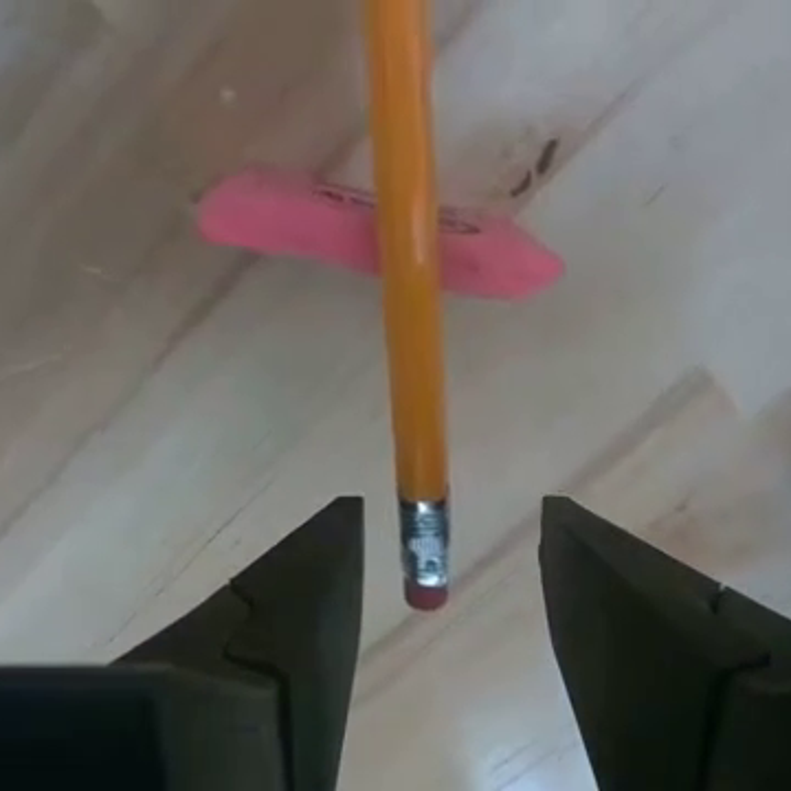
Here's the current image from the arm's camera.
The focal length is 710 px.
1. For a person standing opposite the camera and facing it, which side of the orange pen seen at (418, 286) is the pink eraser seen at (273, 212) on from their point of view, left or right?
right
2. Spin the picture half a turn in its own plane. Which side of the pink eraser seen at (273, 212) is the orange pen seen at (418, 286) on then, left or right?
left
